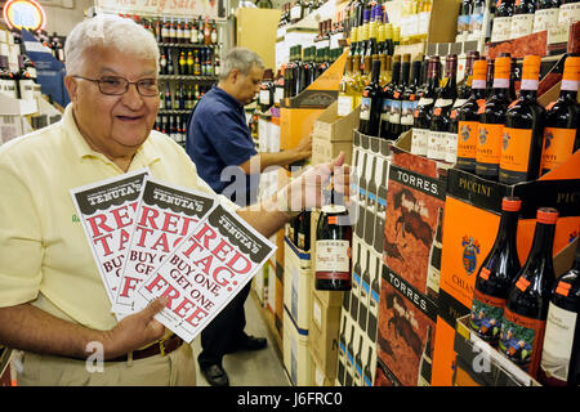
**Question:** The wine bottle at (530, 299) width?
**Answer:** 0.06 m

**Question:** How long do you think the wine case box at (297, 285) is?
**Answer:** 0.31 m

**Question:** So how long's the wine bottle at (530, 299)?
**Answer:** 0.25 m

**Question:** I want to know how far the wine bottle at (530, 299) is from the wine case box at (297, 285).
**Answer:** 1.24 m

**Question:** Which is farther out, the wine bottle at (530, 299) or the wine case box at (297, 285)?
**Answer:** the wine case box

